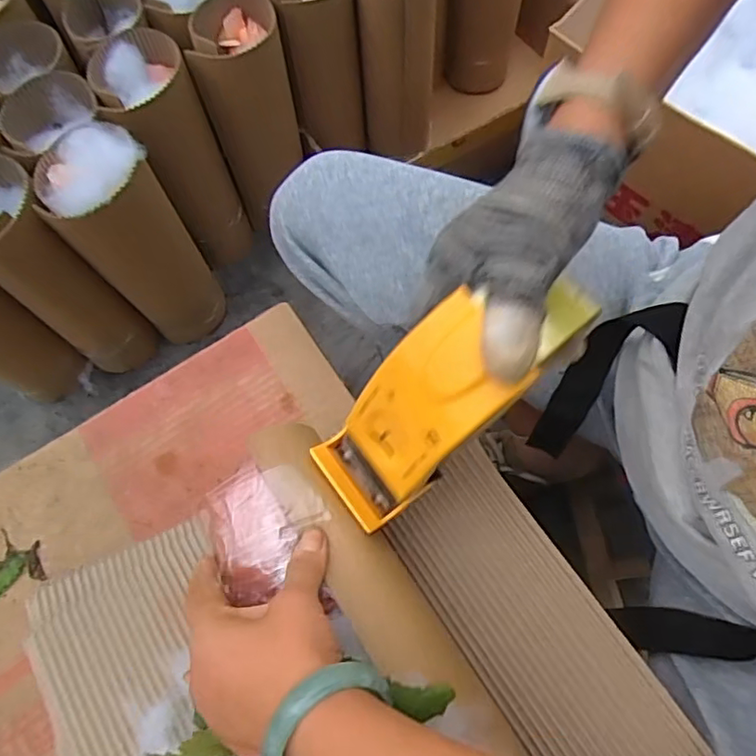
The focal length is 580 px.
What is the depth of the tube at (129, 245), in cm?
63.4
